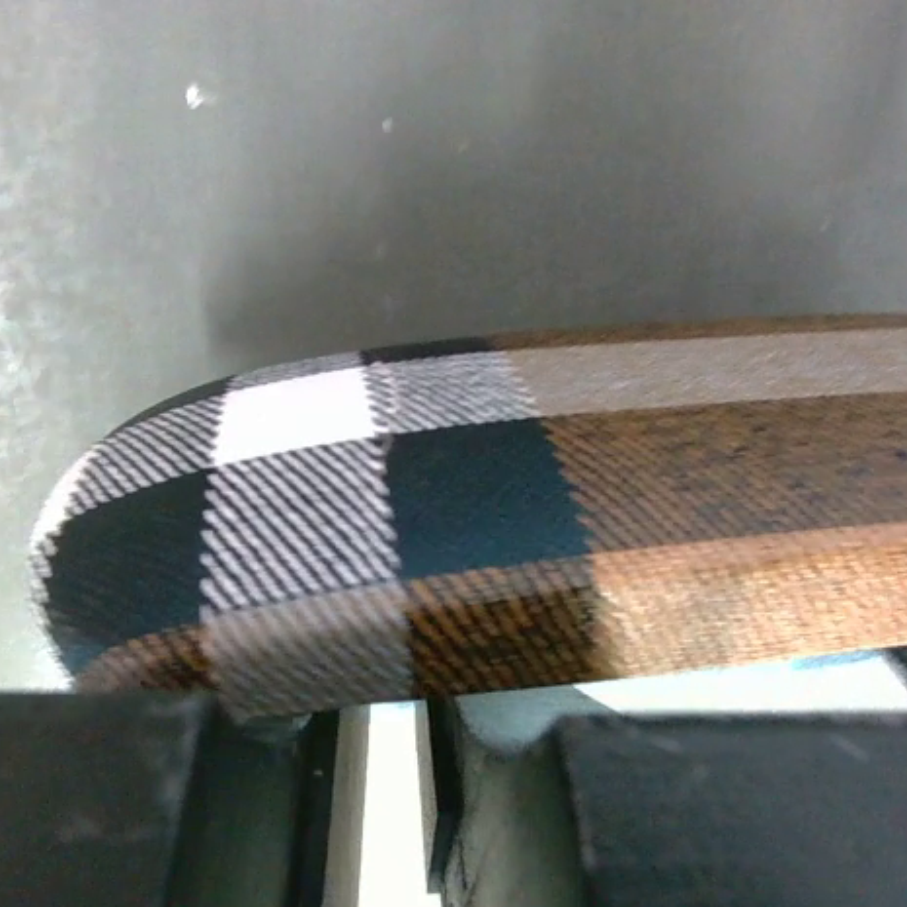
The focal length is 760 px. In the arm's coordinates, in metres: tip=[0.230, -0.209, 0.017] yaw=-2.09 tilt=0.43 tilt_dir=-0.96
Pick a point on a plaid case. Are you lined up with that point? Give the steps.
Plaid case: pixel (506, 512)
Where the gripper would land: (383, 547)
Gap right in the picture ~ -0.001 m
Gap up in the picture ~ 0.050 m
Picture right, in the arm's axes = (cos(yaw), sin(yaw)) = (cos(-2.09), sin(-2.09)) = (-0.496, -0.868)
Picture up, in the arm's axes = (-sin(yaw), cos(yaw)) = (0.868, -0.496)
Move = gap right * picture right + gap up * picture up = -0.001 * (-0.496, -0.868) + 0.050 * (0.868, -0.496) = (0.044, -0.024) m
Target = tip + move = (0.230, -0.209) + (0.044, -0.024) = (0.274, -0.233) m
Distance to move = sqrt(0.044**2 + (-0.024)**2) = 0.050 m
Lined up (within 0.02 m)? 0.050 >= 0.02, so no
